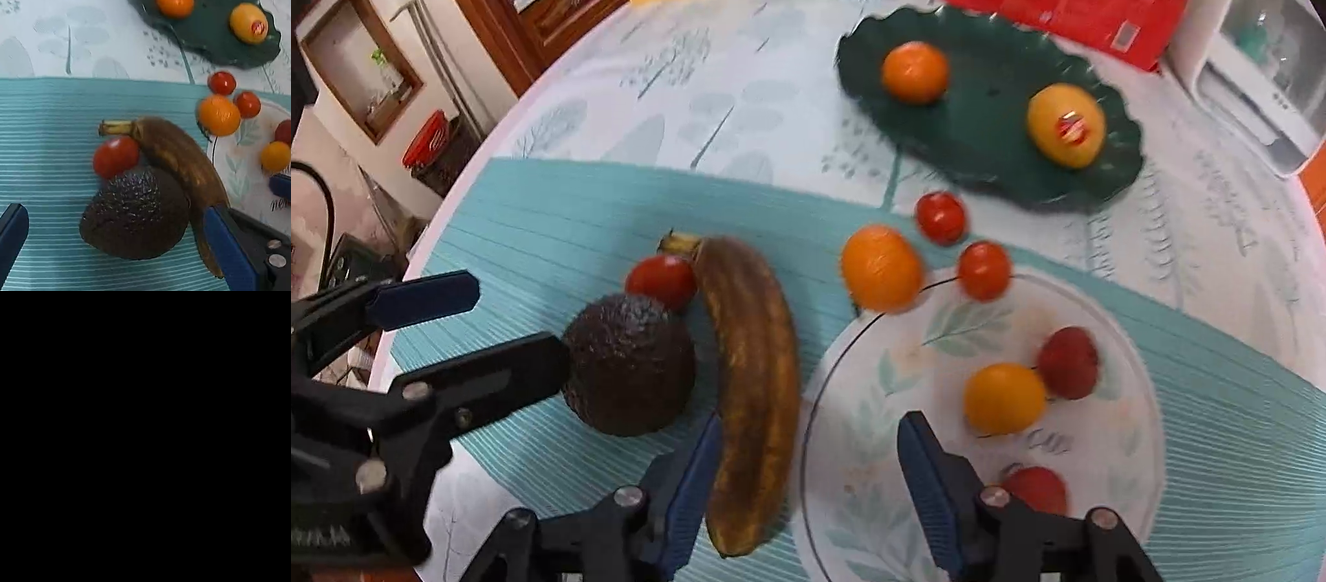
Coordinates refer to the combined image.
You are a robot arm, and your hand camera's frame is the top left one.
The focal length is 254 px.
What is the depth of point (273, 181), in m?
0.171
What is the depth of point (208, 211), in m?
0.110
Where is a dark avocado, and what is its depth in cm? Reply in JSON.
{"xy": [135, 219], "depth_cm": 14.4}
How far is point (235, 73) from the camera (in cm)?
27.7
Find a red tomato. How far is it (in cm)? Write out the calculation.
Pixel: (115, 156)
Opposite edges: (93, 167), (138, 145)
Size in the image = √((138 - 93)² + (167 - 145)²) = 50 px
Actual size ≈ 3.8 cm
Depth = focal length × actual size / size in the image = 254 × 3.8 / 50 = 19.3 cm
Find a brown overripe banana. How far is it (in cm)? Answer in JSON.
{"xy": [180, 166], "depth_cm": 18.5}
